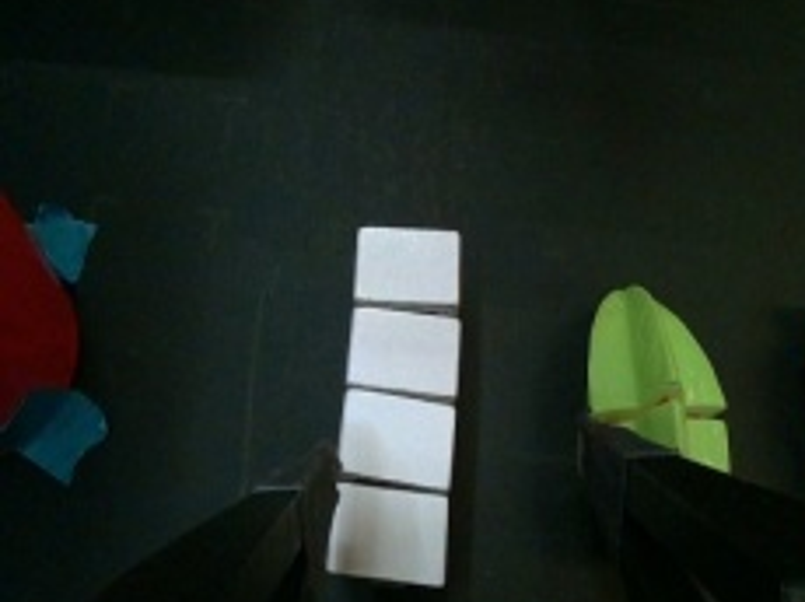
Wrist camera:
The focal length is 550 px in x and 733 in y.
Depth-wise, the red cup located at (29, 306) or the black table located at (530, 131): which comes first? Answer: the red cup
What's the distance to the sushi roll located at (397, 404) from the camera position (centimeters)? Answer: 17.0 cm
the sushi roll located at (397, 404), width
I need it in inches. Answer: 1.3 in
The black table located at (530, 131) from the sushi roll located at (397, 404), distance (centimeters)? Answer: 11.0 cm
